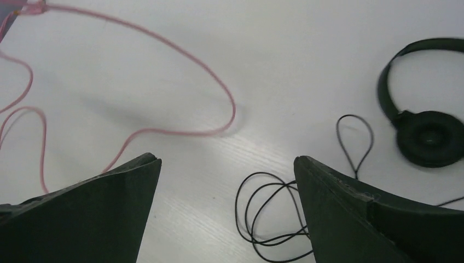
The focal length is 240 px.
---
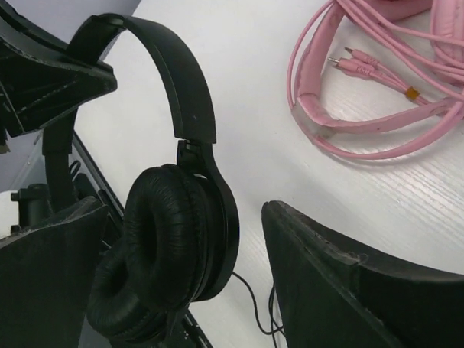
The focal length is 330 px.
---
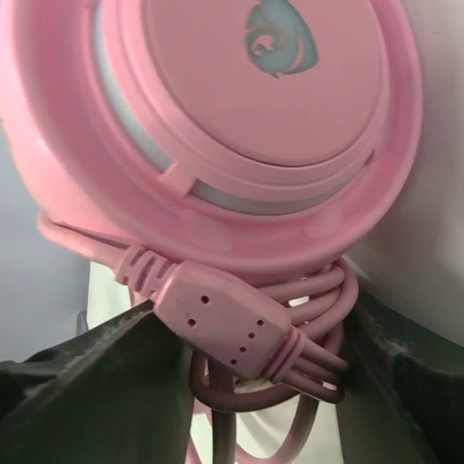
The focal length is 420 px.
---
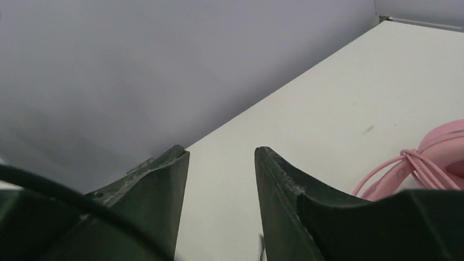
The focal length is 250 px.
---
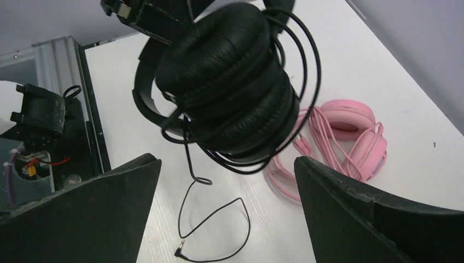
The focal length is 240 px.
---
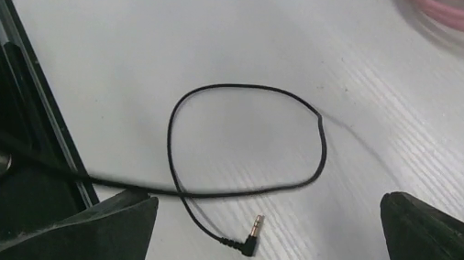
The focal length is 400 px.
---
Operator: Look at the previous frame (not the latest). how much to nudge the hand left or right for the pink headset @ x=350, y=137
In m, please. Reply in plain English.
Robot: Maybe 0.235 m right.
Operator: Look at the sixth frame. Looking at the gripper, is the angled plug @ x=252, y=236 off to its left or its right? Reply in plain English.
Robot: Pretty sure it's left.
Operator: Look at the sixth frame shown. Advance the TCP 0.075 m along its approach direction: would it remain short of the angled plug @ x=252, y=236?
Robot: no
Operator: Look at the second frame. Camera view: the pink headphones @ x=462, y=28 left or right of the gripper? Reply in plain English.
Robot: Going by the photo, right.
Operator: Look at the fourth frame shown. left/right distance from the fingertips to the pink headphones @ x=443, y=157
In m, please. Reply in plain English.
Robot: It's 0.228 m right.
